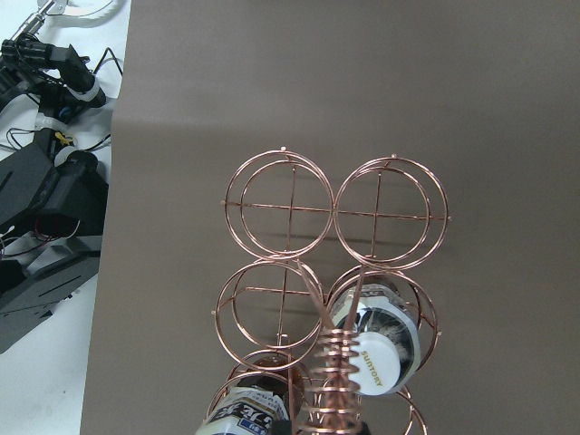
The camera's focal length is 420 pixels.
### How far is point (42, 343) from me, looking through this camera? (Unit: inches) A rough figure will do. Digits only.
23

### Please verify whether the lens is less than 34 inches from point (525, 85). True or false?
True

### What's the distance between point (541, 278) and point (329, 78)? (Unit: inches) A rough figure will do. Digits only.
13

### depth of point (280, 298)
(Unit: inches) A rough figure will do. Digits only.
19

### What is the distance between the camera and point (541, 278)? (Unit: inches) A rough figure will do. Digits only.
18

